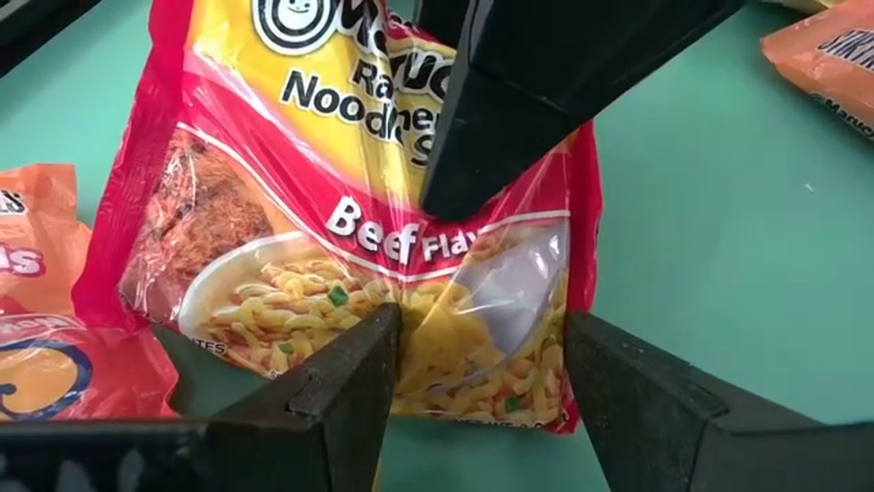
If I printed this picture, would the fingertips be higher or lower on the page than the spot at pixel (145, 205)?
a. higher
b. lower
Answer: b. lower
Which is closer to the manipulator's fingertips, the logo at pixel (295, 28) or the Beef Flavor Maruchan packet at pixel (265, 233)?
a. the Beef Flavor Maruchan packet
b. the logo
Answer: a. the Beef Flavor Maruchan packet
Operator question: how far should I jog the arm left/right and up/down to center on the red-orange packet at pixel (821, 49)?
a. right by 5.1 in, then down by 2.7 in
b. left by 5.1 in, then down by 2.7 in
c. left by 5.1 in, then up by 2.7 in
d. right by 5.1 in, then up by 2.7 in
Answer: d. right by 5.1 in, then up by 2.7 in
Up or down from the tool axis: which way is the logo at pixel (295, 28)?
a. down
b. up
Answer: b. up
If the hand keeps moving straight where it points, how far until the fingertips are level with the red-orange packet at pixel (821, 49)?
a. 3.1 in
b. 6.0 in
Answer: a. 3.1 in
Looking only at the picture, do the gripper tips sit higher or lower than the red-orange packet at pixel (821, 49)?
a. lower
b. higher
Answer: a. lower
